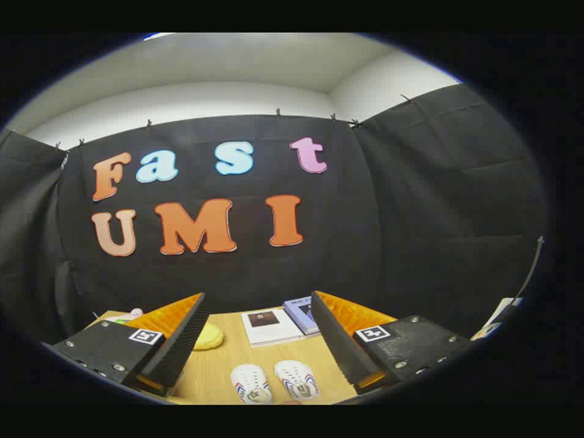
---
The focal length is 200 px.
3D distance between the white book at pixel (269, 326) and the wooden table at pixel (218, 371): 314 mm
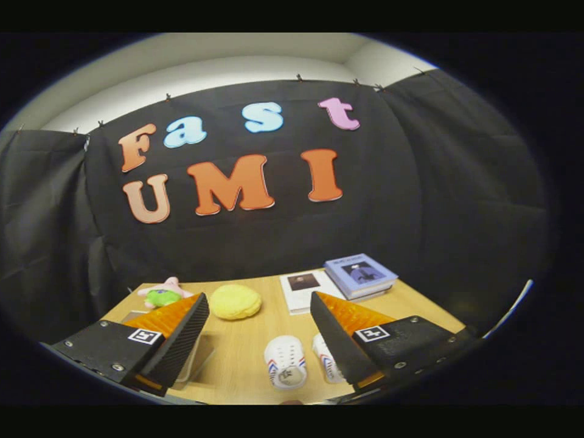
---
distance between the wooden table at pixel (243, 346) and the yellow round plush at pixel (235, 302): 147 mm
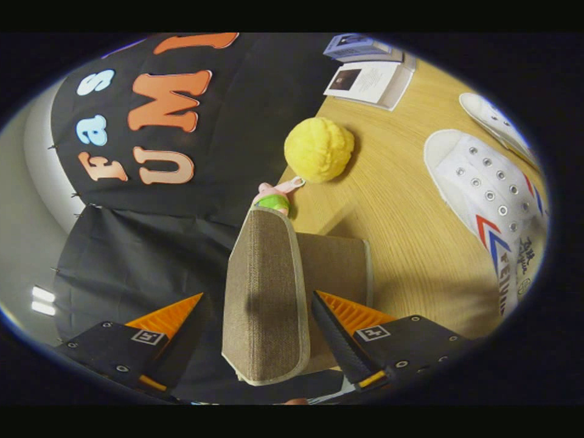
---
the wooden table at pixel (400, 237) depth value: 200 mm
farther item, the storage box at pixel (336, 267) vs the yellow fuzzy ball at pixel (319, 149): The yellow fuzzy ball
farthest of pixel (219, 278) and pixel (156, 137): Pixel (219, 278)
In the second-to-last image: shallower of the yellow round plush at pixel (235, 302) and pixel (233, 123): The yellow round plush at pixel (235, 302)
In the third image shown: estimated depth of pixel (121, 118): 469 mm
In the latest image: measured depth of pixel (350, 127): 360 mm
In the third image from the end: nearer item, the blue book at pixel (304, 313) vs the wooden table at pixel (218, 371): The wooden table
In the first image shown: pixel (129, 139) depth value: 710 mm
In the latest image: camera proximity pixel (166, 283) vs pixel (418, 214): Pixel (418, 214)
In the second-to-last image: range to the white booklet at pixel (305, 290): 673 mm
